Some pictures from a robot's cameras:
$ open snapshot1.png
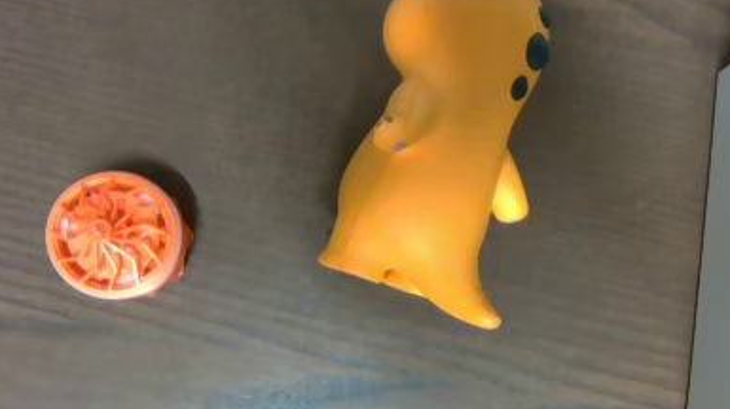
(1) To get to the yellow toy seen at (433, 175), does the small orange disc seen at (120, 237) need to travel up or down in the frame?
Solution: Up
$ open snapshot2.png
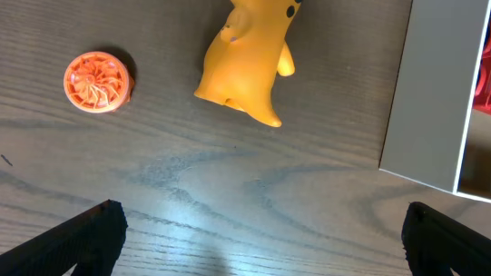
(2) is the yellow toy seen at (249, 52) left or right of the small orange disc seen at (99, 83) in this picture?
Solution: Right
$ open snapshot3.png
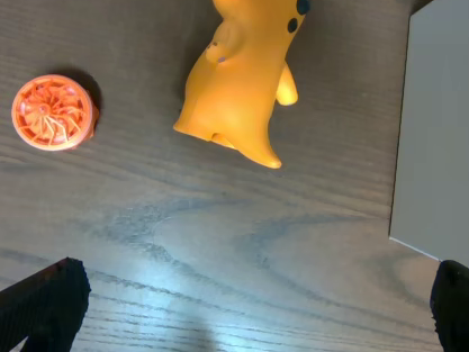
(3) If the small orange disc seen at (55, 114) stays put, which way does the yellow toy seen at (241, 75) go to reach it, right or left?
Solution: Left
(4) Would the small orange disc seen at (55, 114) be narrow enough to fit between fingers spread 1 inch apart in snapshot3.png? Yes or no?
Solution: No
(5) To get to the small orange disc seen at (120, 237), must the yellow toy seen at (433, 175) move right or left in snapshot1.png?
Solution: Left
